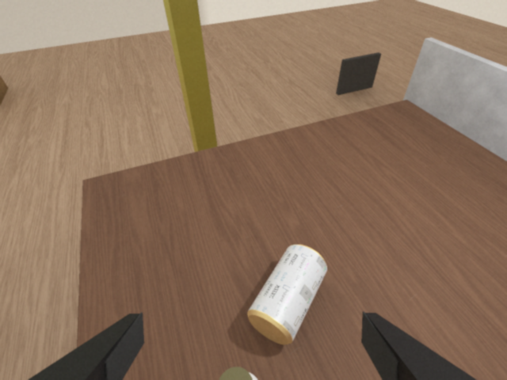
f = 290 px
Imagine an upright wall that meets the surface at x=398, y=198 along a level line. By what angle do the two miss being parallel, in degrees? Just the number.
90
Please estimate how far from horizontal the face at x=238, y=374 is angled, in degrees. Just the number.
0
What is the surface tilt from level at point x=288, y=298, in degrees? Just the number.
17
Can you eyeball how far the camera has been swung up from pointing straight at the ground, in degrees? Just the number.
45
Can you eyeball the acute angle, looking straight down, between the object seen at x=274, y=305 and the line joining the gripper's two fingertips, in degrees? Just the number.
59
